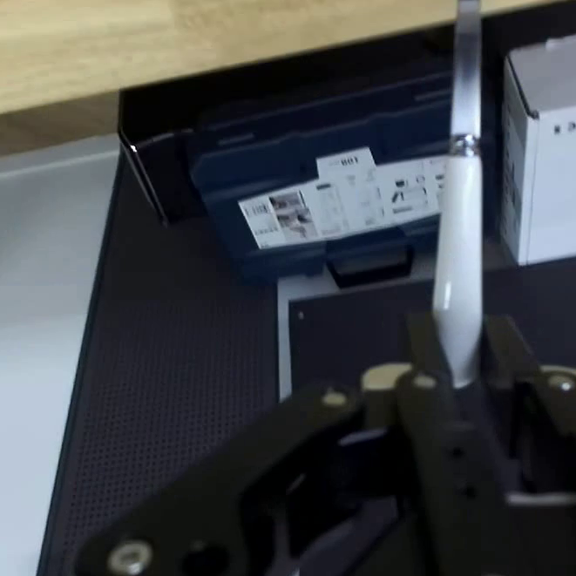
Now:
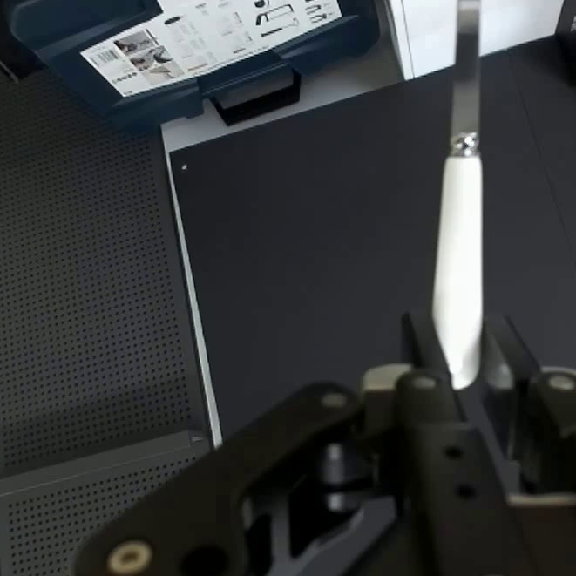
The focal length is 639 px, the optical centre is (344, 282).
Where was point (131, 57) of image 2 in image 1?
[278, 214]
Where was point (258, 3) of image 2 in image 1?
[398, 183]
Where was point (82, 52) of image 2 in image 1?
[240, 203]
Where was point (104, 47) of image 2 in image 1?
[259, 201]
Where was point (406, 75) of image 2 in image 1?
[520, 261]
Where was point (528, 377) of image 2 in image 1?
on the gripper
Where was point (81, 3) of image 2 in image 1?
[255, 160]
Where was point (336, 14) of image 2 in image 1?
hidden
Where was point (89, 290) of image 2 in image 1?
[183, 424]
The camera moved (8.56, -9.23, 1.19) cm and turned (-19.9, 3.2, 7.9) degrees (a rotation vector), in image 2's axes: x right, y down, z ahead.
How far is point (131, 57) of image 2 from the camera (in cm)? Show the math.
In image 1: (278, 214)
Lens distortion: small
Corrected for the turn = (278, 214) rotated by (19.9, -3.2, -7.9) degrees = (206, -16)
Disparity in x = 206 − 131 = 75 px
Pixels from centre = 206 − 344 = -138 px
Depth = (focal length × move right − pixels from centre × move ahead) ÷ disparity = (639 × 8.56 − (-138) × 1.19) ÷ 75 = (5469.84 − (-164.22)) ÷ 75 = 5634.06 ÷ 75 = 75.1 cm
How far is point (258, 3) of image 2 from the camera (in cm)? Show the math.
In image 1: (398, 183)
Lens distortion: small
Corrected for the turn = (398, 183) rotated by (19.9, -3.2, -7.9) degrees = (334, -72)
Disparity in x = 334 − 258 = 76 px
Pixels from centre = 334 − 344 = -10 px
Depth = (focal length × move right − pixels from centre × move ahead) ÷ disparity = (639 × 8.56 − (-10) × 1.19) ÷ 76 = (5469.84 − (-11.9)) ÷ 76 = 5481.74 ÷ 76 = 72.1 cm
